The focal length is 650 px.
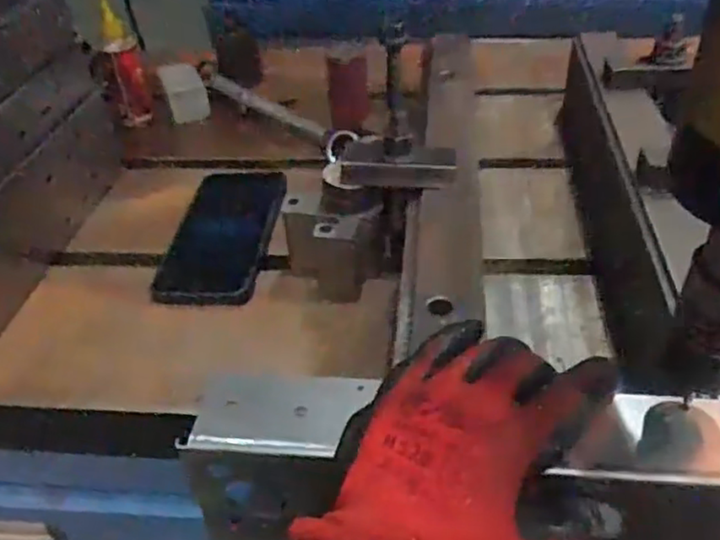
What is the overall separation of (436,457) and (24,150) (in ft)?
1.354

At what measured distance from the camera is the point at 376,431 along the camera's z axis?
0.275 meters

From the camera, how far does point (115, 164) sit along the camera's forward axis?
637mm

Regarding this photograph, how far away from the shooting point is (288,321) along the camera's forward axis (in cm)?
46.9

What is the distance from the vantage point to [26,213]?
504mm

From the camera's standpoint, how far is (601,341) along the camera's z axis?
0.441 metres

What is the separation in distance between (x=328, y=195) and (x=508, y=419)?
25.6 cm

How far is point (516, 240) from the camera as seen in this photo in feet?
1.685

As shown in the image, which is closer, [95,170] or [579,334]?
[579,334]

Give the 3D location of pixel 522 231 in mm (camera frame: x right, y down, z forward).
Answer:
(130, -31, 522)

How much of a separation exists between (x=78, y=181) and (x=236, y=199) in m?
0.143

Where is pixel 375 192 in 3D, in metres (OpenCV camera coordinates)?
(0.011, -0.057, 0.477)

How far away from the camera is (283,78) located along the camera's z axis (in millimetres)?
816

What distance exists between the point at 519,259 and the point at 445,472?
0.284 metres

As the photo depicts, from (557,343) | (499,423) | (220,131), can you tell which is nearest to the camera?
(499,423)

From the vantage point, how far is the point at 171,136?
730 millimetres

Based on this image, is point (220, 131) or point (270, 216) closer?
point (270, 216)

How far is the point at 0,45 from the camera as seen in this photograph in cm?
47.9

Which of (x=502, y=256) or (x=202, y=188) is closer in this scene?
(x=502, y=256)

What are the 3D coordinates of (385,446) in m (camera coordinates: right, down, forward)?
(0.010, 0.072, 0.267)

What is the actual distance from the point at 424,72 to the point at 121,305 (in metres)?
0.343

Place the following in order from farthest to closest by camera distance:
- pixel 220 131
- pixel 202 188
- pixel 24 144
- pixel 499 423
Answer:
pixel 220 131 → pixel 202 188 → pixel 24 144 → pixel 499 423

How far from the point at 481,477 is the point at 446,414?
0.029 metres
